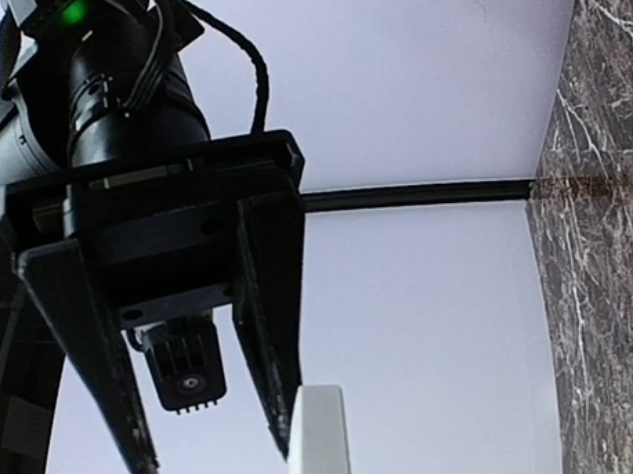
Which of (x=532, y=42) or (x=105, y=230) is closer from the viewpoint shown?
(x=105, y=230)

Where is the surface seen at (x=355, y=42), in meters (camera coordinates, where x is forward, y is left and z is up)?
(0.651, -0.060, 0.283)

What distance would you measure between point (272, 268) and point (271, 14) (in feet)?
1.906

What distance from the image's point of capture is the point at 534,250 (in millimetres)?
796

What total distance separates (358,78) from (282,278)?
0.642m

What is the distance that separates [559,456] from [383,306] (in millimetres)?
404

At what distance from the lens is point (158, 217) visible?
12.6 cm

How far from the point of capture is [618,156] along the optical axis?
1.410ft

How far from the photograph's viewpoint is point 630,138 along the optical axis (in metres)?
0.397

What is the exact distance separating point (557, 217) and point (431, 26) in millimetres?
331

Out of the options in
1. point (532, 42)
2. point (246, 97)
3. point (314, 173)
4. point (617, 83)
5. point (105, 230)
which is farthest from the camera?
point (314, 173)

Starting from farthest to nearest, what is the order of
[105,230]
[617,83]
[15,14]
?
[617,83]
[15,14]
[105,230]

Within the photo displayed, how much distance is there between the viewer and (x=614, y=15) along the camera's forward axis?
0.380m

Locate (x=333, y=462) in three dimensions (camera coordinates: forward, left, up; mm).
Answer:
(82, -4, -42)

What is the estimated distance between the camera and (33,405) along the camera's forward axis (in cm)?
250.8

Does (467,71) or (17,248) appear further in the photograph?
(467,71)

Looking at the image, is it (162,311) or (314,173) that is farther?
(314,173)

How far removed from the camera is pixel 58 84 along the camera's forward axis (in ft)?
0.657

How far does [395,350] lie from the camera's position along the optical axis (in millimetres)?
788

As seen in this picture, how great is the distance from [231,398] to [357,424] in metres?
0.226

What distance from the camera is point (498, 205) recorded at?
0.898 m

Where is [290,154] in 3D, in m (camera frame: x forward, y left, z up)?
(0.153, 0.008, 0.027)

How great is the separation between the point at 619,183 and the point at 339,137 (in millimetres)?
501
